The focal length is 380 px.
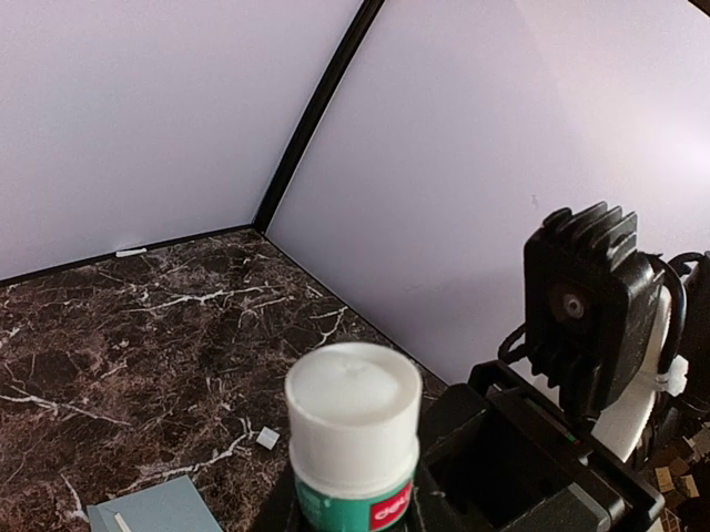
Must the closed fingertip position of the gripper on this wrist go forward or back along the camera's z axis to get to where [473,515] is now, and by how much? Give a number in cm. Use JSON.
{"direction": "forward", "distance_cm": 3.7}

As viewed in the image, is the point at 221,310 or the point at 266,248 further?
the point at 266,248

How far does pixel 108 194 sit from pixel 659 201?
0.95 metres

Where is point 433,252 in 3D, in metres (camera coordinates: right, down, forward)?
(0.179, -0.032, 0.768)

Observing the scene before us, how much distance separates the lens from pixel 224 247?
0.76 meters

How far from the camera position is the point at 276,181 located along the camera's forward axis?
0.90 metres

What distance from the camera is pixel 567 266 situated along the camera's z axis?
90 millimetres

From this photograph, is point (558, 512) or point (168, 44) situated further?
point (168, 44)

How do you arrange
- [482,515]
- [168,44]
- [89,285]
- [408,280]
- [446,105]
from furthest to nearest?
[408,280] > [446,105] > [89,285] > [168,44] > [482,515]

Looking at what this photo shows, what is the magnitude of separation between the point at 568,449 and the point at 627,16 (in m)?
0.79

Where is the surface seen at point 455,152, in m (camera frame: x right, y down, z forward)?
(0.215, -0.226, 0.704)

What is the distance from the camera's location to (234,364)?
52.7 cm

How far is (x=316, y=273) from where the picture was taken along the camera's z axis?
916mm

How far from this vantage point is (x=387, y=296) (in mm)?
836

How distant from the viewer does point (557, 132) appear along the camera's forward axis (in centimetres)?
59.9

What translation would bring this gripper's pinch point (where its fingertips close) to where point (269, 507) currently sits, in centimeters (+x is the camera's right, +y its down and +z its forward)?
(-1.8, -0.5, -2.6)

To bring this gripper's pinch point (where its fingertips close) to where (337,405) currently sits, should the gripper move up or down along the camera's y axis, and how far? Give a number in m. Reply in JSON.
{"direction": "up", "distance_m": 0.034}

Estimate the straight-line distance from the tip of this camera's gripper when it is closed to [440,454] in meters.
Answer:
0.04

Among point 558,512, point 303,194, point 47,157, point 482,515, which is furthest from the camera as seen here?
point 303,194

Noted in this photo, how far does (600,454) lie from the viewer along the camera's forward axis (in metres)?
0.10

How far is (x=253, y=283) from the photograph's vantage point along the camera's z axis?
2.331 feet

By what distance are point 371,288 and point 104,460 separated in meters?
0.64

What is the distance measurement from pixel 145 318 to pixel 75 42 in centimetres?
39.5

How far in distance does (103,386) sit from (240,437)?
18.2 centimetres

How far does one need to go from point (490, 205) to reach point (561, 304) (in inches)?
25.44

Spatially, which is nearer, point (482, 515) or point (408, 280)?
point (482, 515)

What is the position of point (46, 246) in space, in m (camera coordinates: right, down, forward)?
(-0.462, -0.032, 0.461)
